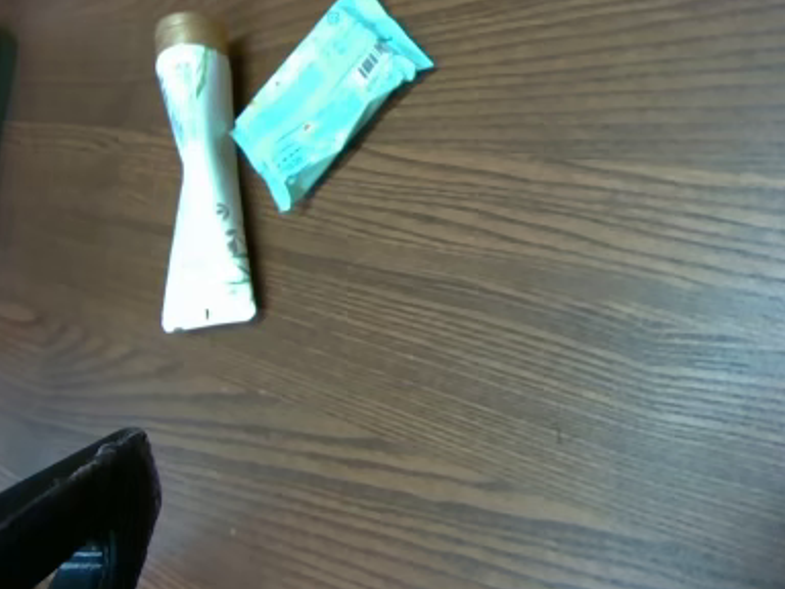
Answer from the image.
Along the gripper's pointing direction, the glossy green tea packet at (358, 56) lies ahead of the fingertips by 13.2 in.
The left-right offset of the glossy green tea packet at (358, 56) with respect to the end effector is 2.8 in left.
